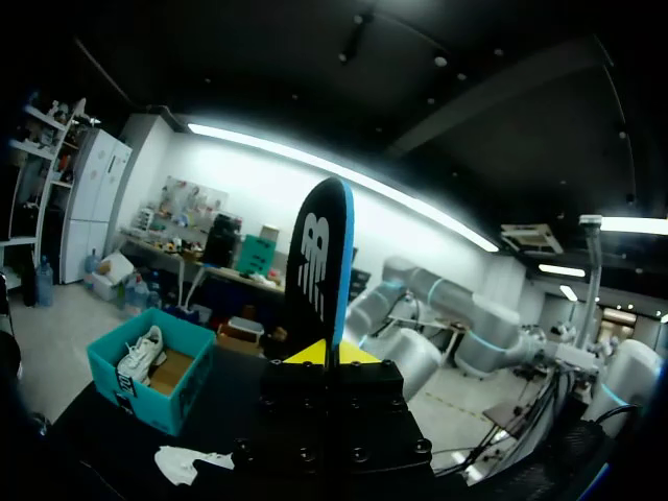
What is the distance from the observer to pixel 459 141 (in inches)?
92.01

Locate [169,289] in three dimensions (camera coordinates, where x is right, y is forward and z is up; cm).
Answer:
(-224.7, 236.2, -45.6)

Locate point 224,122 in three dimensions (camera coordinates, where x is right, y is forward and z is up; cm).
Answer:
(-155.5, 241.9, 188.9)

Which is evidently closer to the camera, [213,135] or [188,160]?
[213,135]

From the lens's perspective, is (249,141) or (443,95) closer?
(443,95)

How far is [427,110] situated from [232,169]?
9.083ft

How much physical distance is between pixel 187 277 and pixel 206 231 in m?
0.734

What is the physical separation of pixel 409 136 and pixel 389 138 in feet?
1.569

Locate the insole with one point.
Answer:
[321,271]

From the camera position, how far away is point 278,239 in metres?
3.084

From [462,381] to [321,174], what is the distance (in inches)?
161.61

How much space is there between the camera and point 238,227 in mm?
2588

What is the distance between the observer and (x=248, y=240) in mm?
2685

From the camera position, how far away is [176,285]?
2543 mm

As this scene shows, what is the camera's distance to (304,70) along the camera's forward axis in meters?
1.892

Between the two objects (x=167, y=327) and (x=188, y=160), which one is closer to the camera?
(x=167, y=327)

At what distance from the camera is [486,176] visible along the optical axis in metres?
2.797

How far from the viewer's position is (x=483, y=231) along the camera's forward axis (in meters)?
3.758
